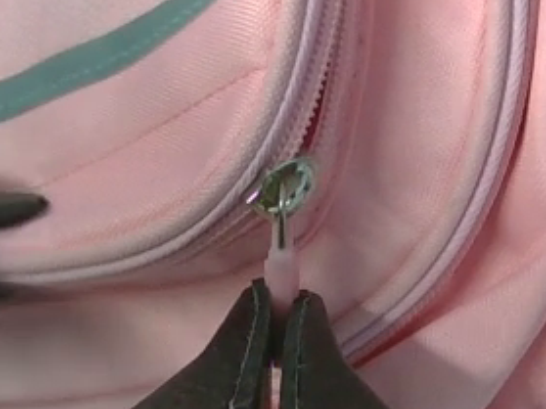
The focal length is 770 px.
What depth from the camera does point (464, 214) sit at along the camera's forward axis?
146mm

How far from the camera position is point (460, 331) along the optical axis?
0.500 feet

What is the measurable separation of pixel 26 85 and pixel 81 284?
50mm

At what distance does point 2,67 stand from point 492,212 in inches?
4.73

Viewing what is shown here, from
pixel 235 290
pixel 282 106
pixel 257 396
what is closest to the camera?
pixel 257 396

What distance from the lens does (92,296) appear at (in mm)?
185

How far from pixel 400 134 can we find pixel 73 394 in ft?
0.338

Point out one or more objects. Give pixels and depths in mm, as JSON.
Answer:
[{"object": "metal slider", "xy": [288, 184], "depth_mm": 145}]

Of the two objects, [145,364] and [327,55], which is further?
[145,364]

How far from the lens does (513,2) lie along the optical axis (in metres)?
0.141

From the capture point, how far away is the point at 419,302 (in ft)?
0.498

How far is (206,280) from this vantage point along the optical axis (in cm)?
17.2

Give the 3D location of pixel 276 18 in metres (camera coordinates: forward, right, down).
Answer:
(0.144, 0.001, -0.034)

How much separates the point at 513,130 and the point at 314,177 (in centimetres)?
3.9

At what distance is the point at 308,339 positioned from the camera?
0.376 ft

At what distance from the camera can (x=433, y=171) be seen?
0.488 feet

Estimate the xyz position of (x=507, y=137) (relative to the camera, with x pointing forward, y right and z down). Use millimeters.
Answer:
(143, 44, -13)

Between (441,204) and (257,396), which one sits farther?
(441,204)
